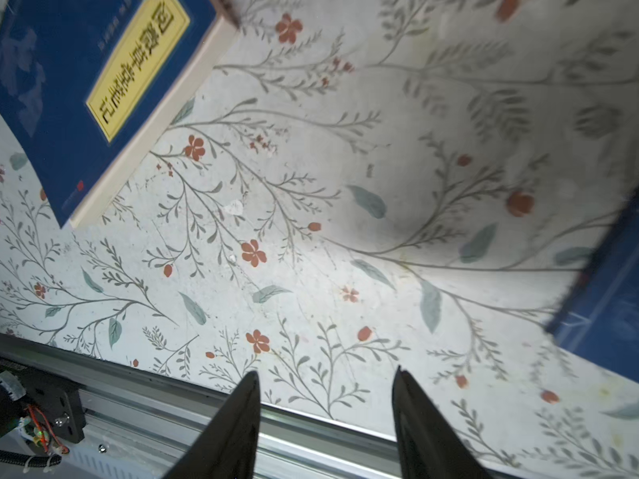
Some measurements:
The distance from the gripper fingertips to the aluminium rail located at <158, 398> is what?
A. 23.3 centimetres
B. 11.5 centimetres
C. 5.7 centimetres
D. 2.8 centimetres
A.
